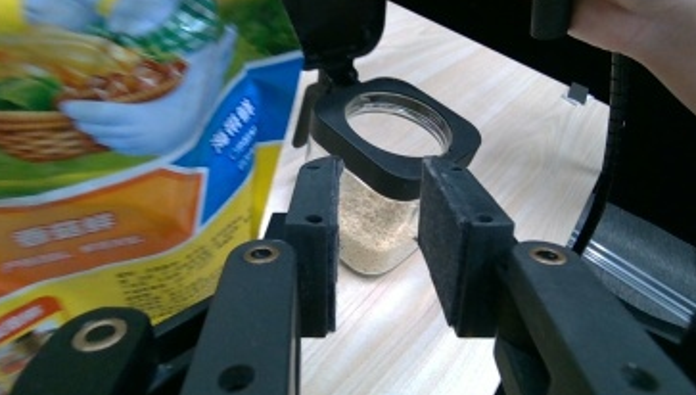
Q: Next: depth of the spot at pixel column 466, row 98 minus depth of the spot at pixel column 524, row 259. I need it in cm. A rough figure will do.
A: About 35 centimeters.
Q: What's the z-distance of the spot at pixel column 342, row 232 from the camera? I need it in cm. A rough figure will do.
A: About 23 centimeters.
Q: i need the depth for the spot at pixel column 288, row 367
I need it in cm. A rough figure will do.
A: About 5 centimeters.
Q: How far does the spot at pixel column 520, row 77 lie from the point of view of this shot? I need it in cm. A rough figure will do.
A: About 49 centimeters.
